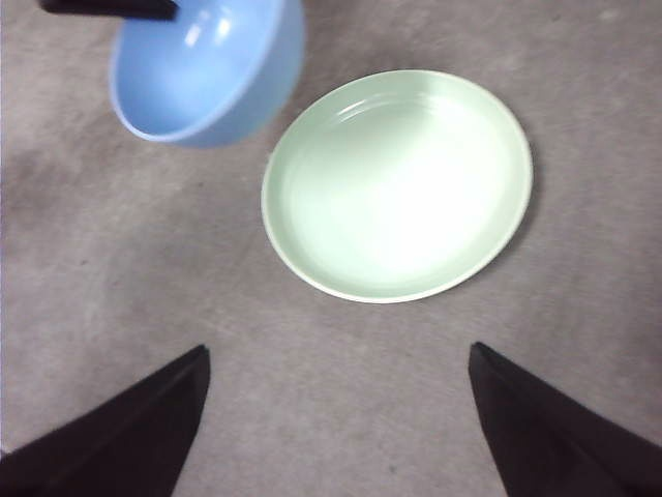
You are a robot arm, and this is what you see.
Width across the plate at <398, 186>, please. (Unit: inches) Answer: 8.0 in
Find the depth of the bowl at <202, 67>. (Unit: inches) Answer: 13.2 in
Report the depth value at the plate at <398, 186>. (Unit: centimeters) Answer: 36.7 cm
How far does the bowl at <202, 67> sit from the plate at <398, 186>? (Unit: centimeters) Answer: 16.9 cm
